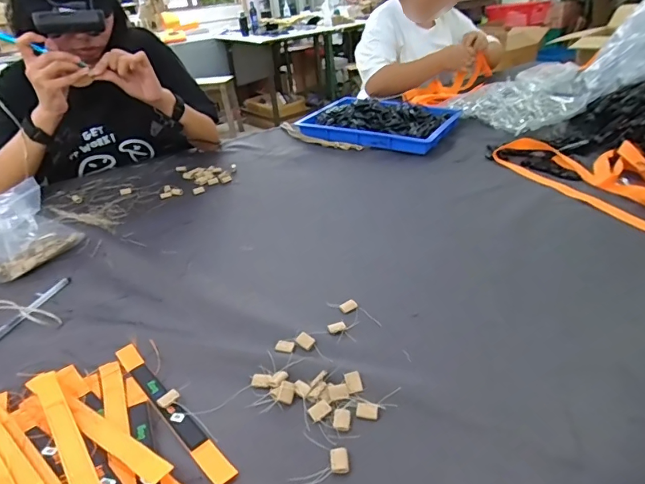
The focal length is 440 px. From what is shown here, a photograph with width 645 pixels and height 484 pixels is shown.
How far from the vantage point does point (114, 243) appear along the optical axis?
27.92 inches

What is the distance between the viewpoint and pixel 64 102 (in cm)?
75.3

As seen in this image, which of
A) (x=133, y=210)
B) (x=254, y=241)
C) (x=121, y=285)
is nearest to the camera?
(x=121, y=285)

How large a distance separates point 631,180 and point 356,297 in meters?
0.576

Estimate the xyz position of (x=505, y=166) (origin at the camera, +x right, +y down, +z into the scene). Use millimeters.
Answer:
(365, -149, 873)

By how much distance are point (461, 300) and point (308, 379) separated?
0.714 feet

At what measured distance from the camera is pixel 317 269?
629 mm

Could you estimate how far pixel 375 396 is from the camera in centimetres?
42.5

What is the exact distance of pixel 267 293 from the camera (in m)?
0.580

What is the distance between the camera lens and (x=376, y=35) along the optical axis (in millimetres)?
1345

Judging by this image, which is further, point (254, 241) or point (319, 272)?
point (254, 241)

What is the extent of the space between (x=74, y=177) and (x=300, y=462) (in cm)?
83.5

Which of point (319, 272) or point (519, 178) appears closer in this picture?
point (319, 272)

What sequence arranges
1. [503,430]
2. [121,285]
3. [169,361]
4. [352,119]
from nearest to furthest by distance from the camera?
[503,430], [169,361], [121,285], [352,119]

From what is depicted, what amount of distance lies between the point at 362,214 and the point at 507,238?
0.223 meters

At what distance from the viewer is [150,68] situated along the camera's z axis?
771 millimetres

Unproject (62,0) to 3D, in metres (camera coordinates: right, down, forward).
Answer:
(-0.440, -0.409, 0.741)

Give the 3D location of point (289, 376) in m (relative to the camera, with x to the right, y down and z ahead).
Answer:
(-0.034, 0.139, 0.453)

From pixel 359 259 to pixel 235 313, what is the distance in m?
0.196

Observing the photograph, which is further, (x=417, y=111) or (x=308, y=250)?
(x=417, y=111)

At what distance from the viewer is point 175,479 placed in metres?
0.371

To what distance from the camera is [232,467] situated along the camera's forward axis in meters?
0.376

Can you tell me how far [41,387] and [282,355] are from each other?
243 mm
